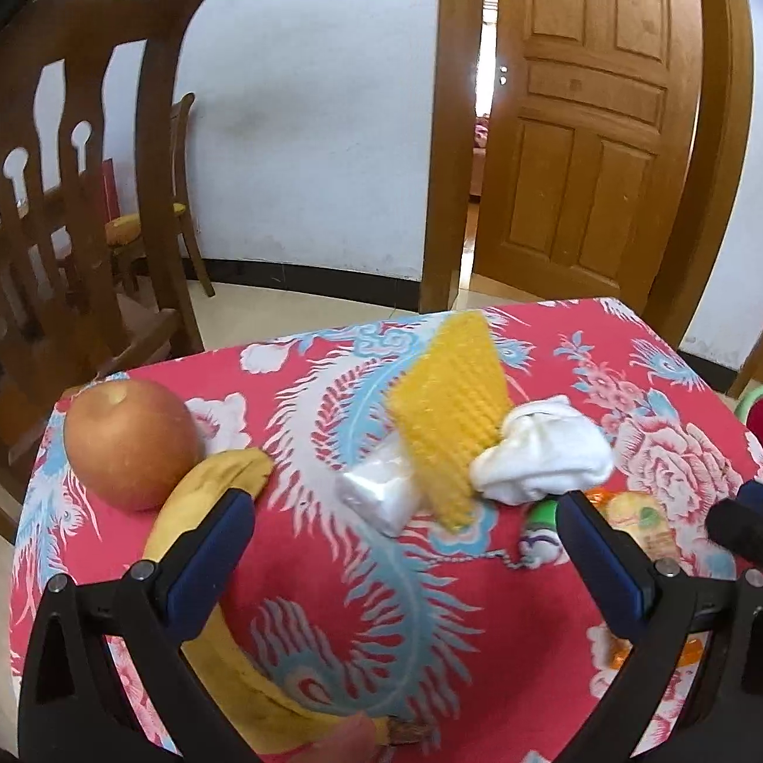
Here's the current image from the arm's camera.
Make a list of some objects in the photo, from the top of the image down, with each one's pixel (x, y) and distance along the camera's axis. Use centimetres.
wooden chair: [123, 233]; 91.3 cm
yellow sponge cloth: [451, 406]; 15.1 cm
red apple: [130, 442]; 12.4 cm
white cloth: [546, 447]; 14.4 cm
clear plastic package: [382, 489]; 14.8 cm

